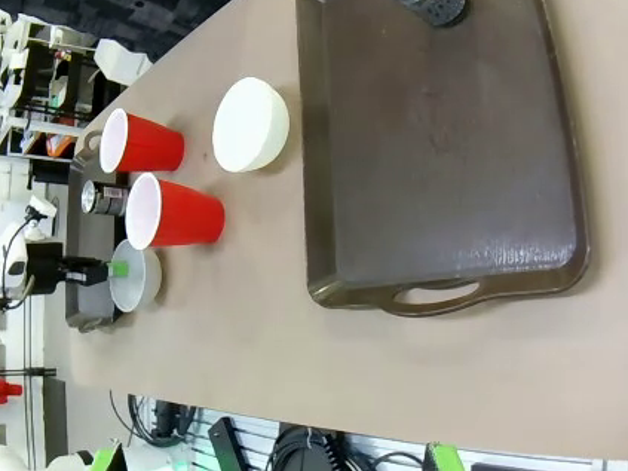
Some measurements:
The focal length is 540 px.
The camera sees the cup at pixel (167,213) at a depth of 25.2 inches.
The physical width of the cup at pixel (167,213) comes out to 3.0 inches.
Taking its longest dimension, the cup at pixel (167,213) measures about 5.1 inches.
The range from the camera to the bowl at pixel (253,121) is 23.3 inches.
